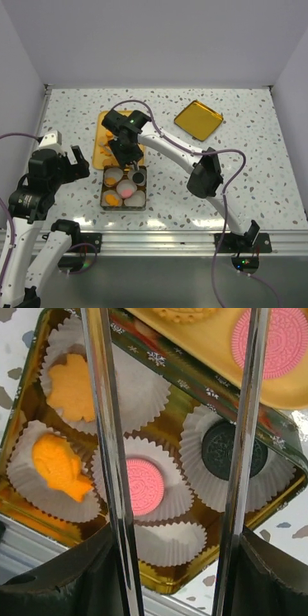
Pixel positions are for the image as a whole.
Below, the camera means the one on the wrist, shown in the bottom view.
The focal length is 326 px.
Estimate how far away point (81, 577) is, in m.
0.074
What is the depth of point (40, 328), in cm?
16.0
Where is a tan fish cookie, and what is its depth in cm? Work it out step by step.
Pixel: (71, 386)
Edges: (70, 352), (70, 420)
Span in the image = 420 - 352 = 68 px
True span ≈ 4.2 cm
Depth = focal length * true span / span in the image = 326 * 4.2 / 68 = 20.1 cm
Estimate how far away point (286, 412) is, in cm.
22.0
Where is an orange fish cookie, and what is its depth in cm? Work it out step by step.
Pixel: (58, 467)
Edges: (39, 438), (83, 498)
Span in the image = sqrt((83 - 39)^2 + (498 - 438)^2) = 74 px
True span ≈ 6.1 cm
Depth = focal length * true span / span in the image = 326 * 6.1 / 74 = 26.9 cm
